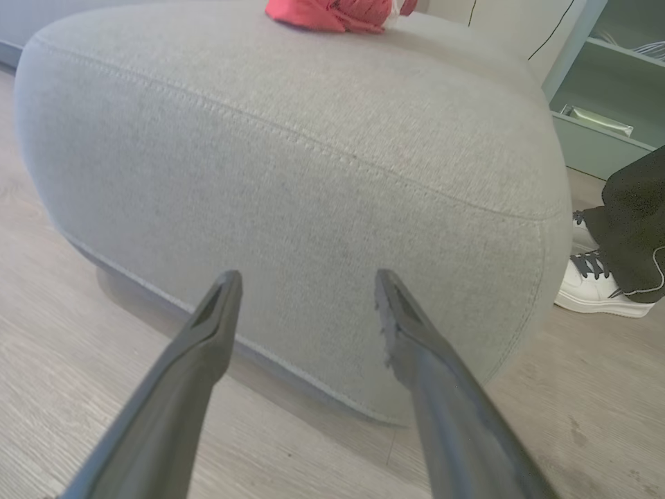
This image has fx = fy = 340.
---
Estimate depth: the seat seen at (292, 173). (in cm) Roughly 23.0 centimeters
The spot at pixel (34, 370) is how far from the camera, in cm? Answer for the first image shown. Roughly 38.7 centimeters
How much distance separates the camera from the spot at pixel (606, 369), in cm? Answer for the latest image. Roughly 59.5 centimeters
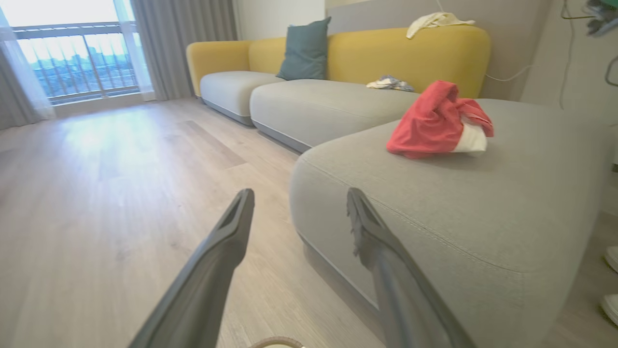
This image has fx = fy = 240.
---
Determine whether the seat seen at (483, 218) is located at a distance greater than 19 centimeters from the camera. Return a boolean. True
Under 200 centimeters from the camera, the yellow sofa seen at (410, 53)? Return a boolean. True
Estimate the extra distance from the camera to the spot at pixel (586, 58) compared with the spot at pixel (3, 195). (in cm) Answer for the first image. Roughly 58.7 centimeters
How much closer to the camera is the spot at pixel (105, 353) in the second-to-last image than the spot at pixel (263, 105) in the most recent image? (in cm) 113.8 centimeters
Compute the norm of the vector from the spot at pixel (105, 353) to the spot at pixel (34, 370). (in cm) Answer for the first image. Roughly 7.8 centimeters
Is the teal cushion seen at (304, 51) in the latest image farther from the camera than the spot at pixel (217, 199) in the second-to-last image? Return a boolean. True
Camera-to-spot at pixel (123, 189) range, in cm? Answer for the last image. Roughly 114.4 centimeters
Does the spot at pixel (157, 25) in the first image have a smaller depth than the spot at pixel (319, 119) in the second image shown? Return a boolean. True
